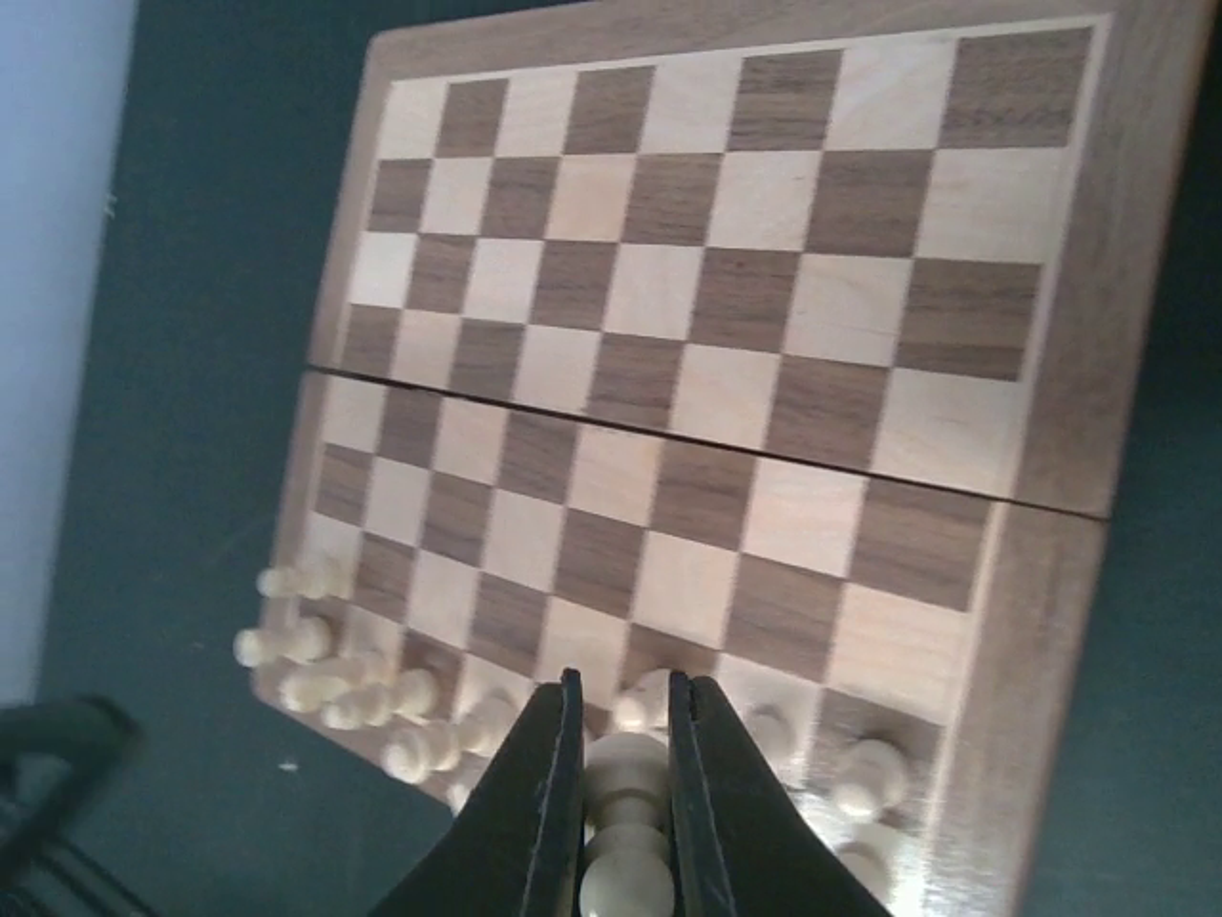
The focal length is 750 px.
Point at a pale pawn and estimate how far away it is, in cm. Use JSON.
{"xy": [308, 639], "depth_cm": 29.4}
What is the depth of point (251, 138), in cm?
39.3
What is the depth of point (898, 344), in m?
0.198
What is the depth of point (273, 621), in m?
0.318
